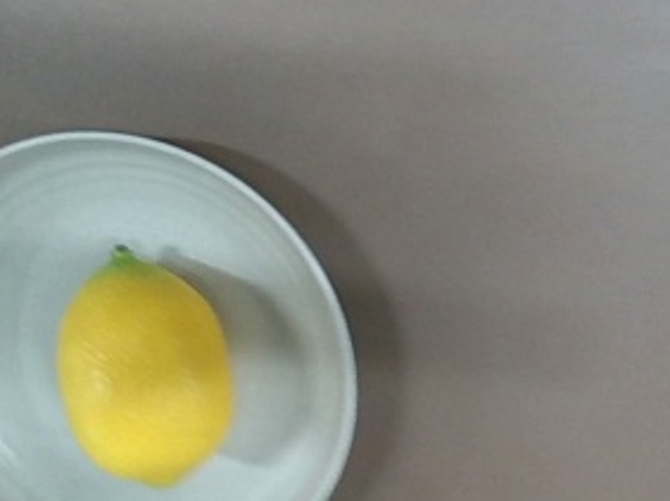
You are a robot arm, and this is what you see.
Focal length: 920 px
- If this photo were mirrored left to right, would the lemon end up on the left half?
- no
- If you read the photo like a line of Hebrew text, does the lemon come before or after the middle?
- after
